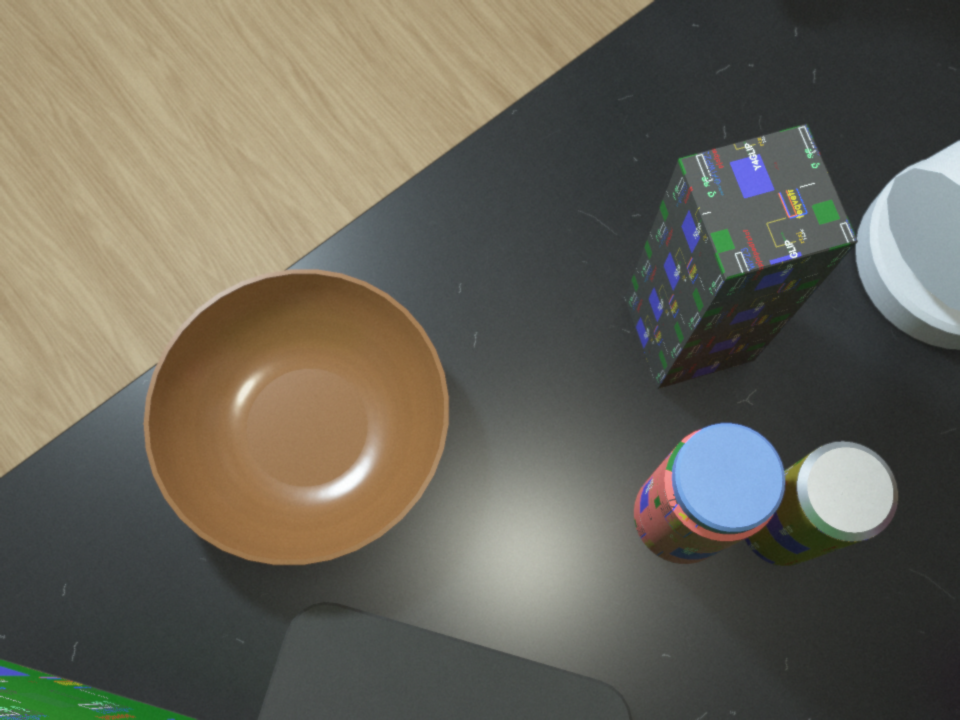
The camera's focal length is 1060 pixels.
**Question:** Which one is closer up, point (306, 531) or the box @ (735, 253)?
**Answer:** the box @ (735, 253)

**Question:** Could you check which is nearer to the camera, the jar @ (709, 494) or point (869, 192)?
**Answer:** the jar @ (709, 494)

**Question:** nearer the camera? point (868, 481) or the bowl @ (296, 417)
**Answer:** point (868, 481)

